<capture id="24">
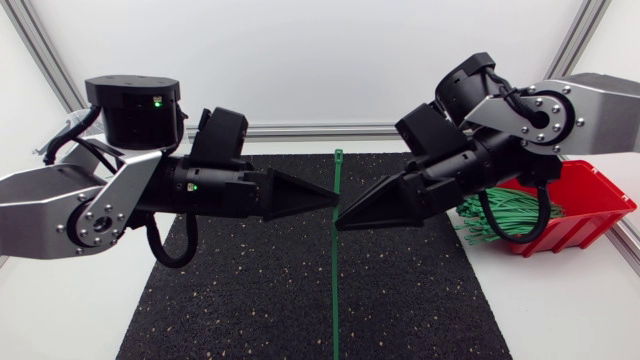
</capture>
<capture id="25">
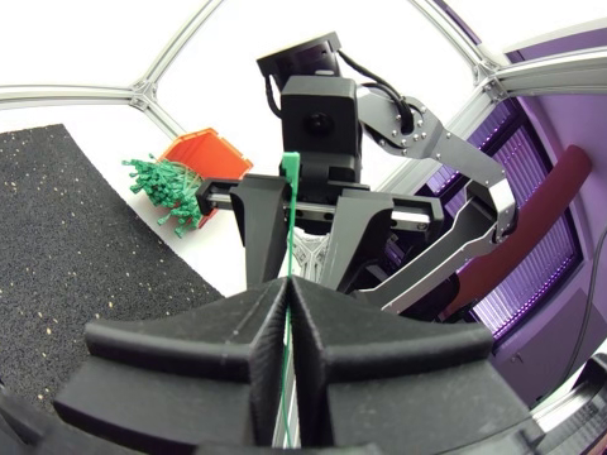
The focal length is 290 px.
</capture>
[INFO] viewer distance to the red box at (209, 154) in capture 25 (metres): 0.633
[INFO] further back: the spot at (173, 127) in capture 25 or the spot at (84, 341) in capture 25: spot at (173, 127) in capture 25
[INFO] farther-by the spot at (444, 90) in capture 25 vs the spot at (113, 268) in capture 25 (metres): 0.346
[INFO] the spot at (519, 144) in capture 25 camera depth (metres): 2.152
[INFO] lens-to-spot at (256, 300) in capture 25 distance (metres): 0.078
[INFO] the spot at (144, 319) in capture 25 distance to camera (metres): 0.299
